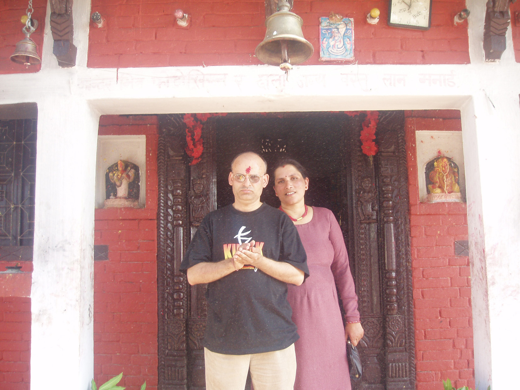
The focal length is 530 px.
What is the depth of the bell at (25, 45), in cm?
221.5
